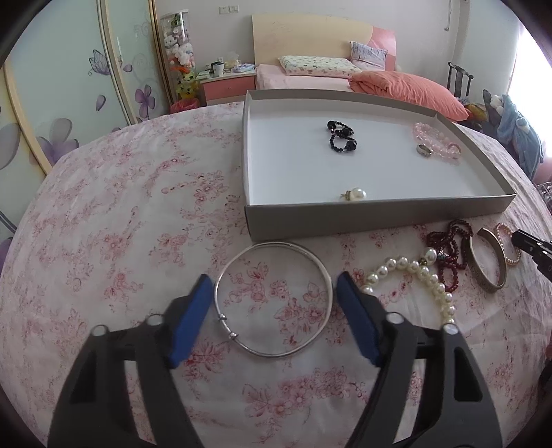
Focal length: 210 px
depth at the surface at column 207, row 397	0.081 m.
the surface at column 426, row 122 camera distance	0.259 m.
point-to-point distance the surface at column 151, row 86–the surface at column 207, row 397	1.989 m.
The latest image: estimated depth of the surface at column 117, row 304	0.109 m.
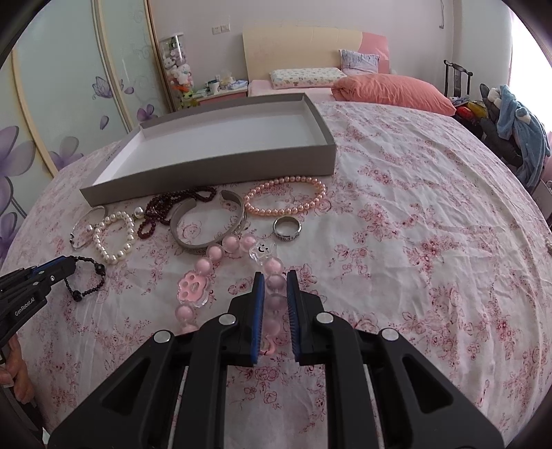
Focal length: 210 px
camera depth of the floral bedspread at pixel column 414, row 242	0.143 m.
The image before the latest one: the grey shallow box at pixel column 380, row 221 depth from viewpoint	0.132 m.
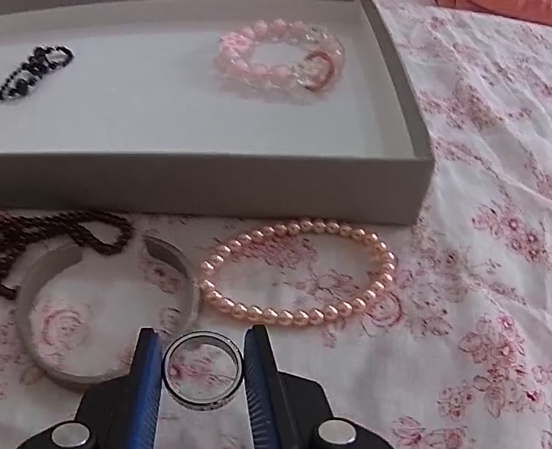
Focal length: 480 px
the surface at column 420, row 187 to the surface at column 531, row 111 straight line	0.147 m.
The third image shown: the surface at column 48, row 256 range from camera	0.172 m.
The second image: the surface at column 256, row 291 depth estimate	0.098 m.
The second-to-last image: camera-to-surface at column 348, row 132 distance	0.267 m.
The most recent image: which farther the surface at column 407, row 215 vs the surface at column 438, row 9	The surface at column 438, row 9.
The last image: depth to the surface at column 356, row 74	0.277 m.
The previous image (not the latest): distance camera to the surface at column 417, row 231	0.150 m.
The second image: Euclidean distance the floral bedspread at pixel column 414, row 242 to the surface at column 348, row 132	0.189 m.
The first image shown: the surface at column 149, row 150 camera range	0.219 m.
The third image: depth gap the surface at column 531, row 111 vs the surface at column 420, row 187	0.086 m.
